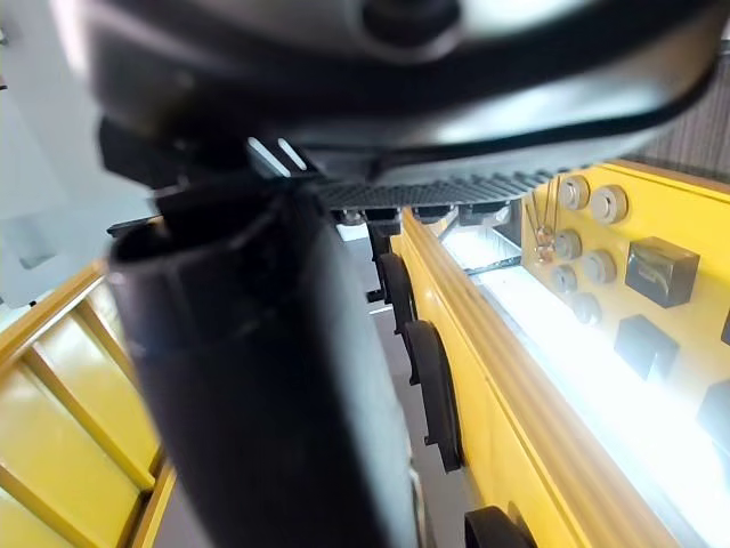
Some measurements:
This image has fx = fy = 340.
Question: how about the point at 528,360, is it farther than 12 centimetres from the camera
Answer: yes

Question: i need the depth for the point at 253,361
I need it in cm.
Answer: 4.8 centimetres

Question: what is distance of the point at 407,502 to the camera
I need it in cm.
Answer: 7.0 centimetres

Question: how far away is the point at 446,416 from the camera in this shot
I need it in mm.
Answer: 526 millimetres

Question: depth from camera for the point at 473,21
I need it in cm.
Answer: 4.1 centimetres

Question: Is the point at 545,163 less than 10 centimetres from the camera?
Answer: yes

